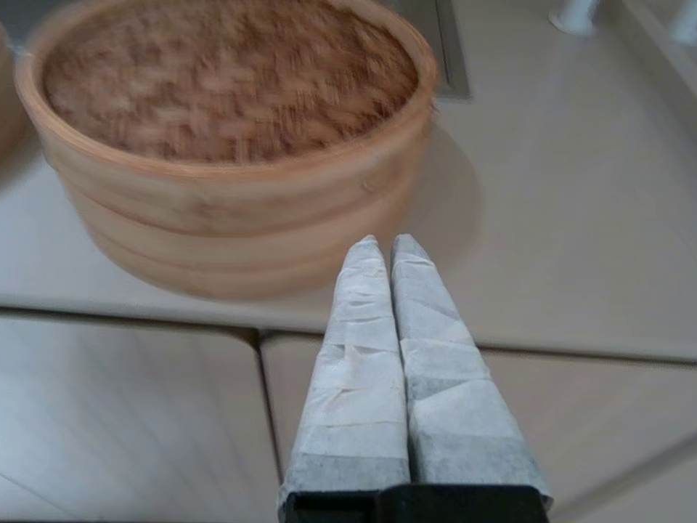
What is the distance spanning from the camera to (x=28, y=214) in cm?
37.5

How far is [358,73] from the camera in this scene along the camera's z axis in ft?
1.201

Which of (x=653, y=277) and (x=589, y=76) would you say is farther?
(x=589, y=76)

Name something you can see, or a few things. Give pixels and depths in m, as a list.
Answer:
- bamboo steamer lid (230, 77): 0.371 m

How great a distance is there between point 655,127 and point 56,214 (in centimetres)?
58.5

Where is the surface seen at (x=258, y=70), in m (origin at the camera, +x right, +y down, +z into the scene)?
(-0.073, -0.153, 0.376)

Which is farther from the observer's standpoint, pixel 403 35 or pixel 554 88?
pixel 554 88

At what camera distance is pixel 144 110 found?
343mm

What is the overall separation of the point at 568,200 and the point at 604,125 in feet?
0.432

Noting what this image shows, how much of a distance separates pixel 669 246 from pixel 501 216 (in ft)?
0.465

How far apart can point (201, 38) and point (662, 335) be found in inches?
16.94

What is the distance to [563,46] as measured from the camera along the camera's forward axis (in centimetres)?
58.9

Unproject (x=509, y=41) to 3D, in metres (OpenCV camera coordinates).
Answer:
(0.203, -0.278, 0.591)

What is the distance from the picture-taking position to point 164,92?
14.04 inches

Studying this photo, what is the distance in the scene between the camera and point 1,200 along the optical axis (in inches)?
15.09

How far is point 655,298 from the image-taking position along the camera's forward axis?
0.364 metres

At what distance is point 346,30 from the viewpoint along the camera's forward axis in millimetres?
384
